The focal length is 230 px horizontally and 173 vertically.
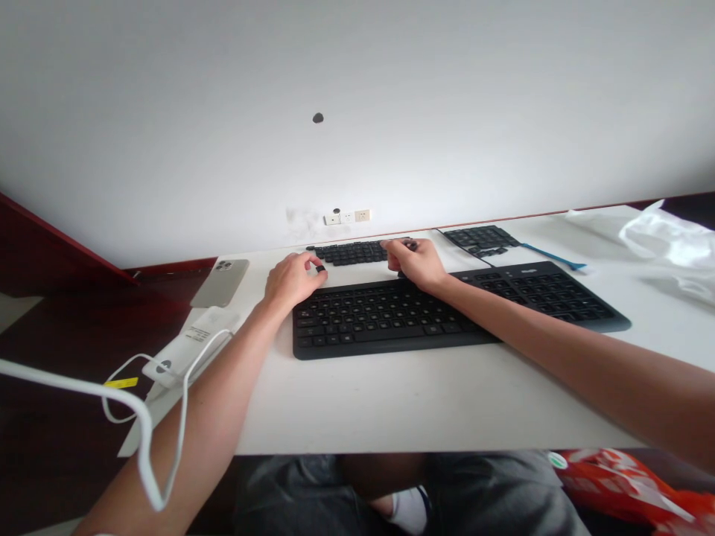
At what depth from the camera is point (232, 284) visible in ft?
1.444

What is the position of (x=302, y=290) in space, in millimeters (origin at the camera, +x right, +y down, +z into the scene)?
(-85, 46, 344)

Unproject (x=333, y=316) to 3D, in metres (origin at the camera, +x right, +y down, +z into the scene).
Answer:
(-0.039, 0.100, 0.359)

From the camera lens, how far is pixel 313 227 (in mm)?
1391

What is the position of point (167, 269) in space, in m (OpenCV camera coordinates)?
(-1.536, 0.016, 1.622)

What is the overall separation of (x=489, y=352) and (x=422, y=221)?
4.070ft

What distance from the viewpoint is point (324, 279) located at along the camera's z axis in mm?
397

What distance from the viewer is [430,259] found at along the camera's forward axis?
345mm

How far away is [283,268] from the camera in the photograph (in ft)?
1.171

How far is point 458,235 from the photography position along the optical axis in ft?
1.704

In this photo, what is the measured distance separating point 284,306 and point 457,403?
0.821ft

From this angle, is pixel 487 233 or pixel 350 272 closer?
pixel 350 272

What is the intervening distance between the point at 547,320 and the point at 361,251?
307mm

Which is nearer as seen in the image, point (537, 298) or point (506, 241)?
point (537, 298)

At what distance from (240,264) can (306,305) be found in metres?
0.232

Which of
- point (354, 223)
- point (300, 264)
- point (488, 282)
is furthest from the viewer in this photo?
point (354, 223)

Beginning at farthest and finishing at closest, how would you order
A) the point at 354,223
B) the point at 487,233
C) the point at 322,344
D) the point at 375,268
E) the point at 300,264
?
the point at 354,223 → the point at 487,233 → the point at 375,268 → the point at 300,264 → the point at 322,344

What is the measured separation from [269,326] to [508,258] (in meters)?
0.427

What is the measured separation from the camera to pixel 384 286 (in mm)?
407

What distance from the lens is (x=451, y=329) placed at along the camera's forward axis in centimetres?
33.5

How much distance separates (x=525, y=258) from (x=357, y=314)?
1.040 ft

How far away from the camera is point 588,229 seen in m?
0.498

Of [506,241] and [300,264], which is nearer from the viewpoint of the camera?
[300,264]
